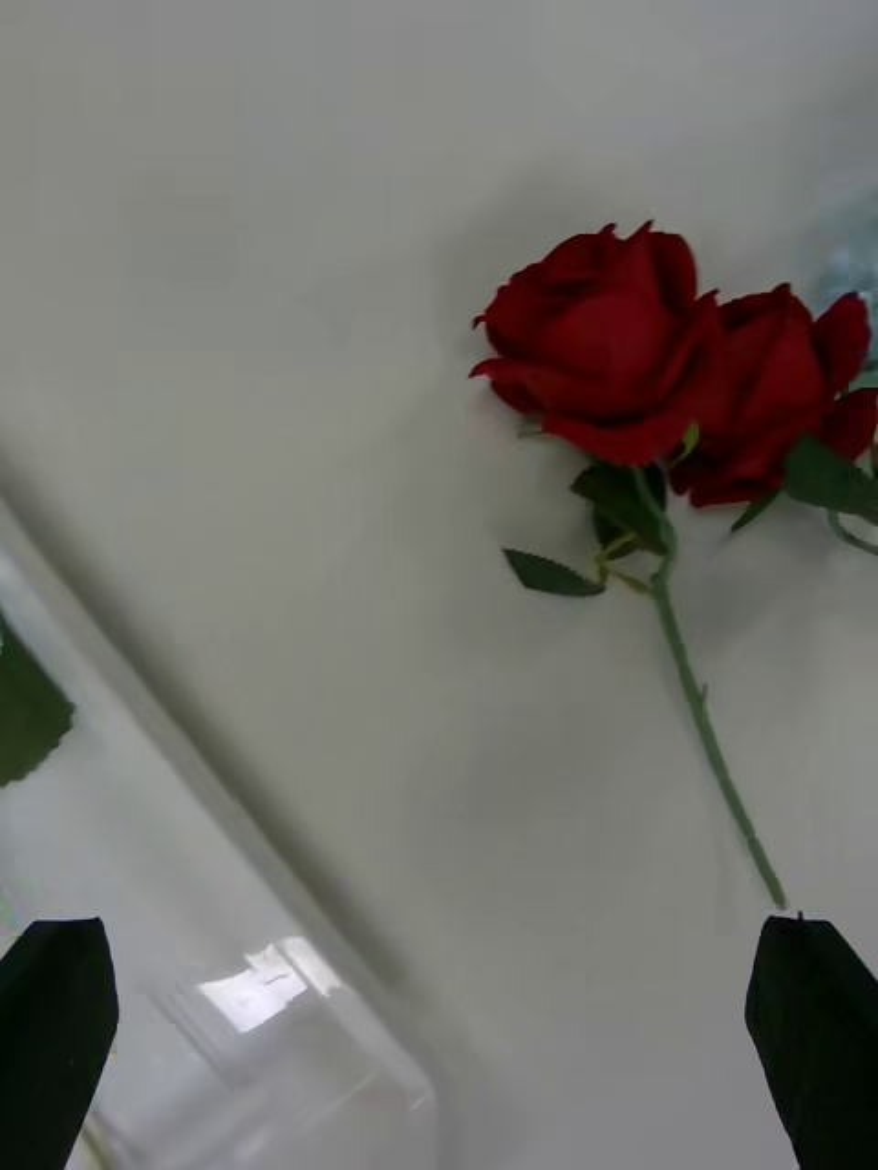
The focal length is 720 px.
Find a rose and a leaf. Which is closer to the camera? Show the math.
Rose: at (604, 348), depth: about 23.7 cm
Leaf: at (540, 574), depth: about 31.3 cm
Depths: 23.7 < 31.3
Closer to the camera: rose
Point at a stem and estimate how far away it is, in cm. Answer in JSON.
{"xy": [659, 591], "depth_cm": 32.6}
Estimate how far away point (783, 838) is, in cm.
35.7
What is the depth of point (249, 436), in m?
0.282
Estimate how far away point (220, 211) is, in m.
0.270
